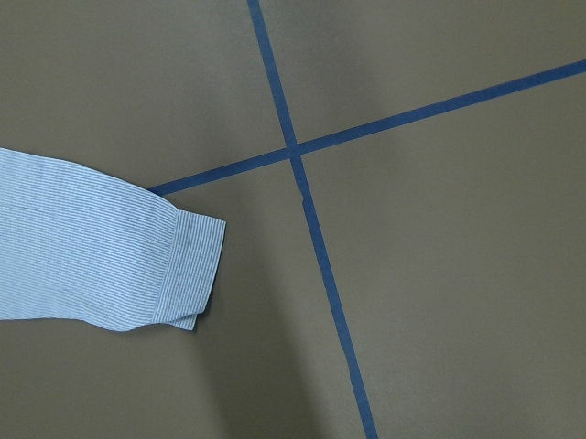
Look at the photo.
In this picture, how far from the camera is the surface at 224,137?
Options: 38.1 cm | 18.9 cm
38.1 cm

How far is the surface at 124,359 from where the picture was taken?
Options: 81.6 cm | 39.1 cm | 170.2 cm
39.1 cm

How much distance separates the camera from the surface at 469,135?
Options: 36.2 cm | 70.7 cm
36.2 cm

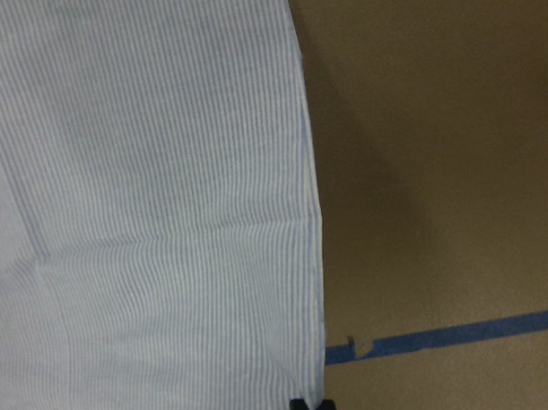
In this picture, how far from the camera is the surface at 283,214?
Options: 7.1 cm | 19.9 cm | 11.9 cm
19.9 cm

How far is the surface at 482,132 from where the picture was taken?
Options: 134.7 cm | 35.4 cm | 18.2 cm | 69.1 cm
18.2 cm

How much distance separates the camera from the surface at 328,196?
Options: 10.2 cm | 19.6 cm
19.6 cm

